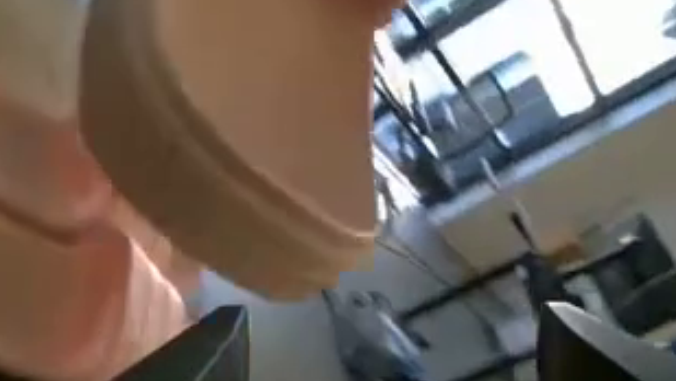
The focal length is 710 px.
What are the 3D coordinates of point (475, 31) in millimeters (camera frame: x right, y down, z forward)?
(897, -1031, 4650)

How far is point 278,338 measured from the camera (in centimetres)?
294.0

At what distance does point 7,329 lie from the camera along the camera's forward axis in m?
0.347

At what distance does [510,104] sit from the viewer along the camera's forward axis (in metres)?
4.899

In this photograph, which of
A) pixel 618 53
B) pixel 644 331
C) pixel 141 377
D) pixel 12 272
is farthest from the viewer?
pixel 618 53

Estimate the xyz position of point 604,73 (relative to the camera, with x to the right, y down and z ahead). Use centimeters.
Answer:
(180.2, -78.9, 480.9)

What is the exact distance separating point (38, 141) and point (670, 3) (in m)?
4.838

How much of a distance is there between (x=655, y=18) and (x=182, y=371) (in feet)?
16.703

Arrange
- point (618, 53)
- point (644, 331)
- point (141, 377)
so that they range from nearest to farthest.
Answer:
point (141, 377), point (644, 331), point (618, 53)

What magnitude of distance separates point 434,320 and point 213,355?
4322 millimetres

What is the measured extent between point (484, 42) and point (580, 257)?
175.8 centimetres

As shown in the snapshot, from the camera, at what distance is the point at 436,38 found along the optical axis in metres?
4.667

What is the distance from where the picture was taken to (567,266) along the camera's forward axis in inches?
137.95

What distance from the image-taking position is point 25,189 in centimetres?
41.0

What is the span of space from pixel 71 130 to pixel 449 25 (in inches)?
171.77

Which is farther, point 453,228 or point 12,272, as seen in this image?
point 453,228

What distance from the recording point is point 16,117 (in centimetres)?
43.5

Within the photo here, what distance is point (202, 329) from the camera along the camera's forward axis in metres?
0.093

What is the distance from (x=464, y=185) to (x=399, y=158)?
1.834 feet

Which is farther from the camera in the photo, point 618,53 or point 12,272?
point 618,53

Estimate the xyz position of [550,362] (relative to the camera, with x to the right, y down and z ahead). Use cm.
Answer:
(3.0, 2.4, 10.0)

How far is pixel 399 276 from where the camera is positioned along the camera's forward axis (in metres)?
4.358

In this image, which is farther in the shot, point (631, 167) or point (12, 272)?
point (631, 167)
